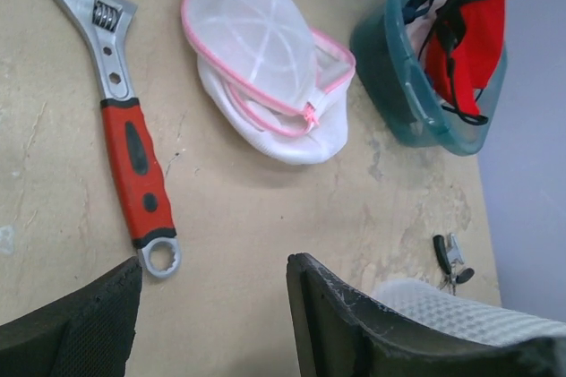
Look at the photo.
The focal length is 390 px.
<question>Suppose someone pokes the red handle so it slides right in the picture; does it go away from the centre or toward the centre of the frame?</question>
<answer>toward the centre</answer>
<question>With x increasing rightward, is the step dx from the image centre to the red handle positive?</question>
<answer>no</answer>
